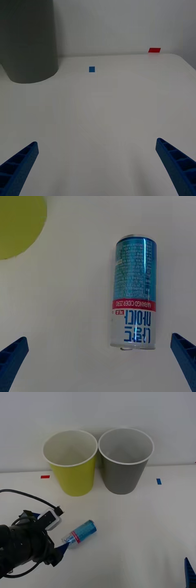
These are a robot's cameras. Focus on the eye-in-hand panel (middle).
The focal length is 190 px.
Question: Okay, and how long is the can near (x=133, y=297)? Use millimetres. Tell me briefly.
Answer: About 129 mm, I think.

Question: How much is the width of the can near (x=133, y=297)? Use millimetres. Tell me briefly.
Answer: 49 mm, roughly.

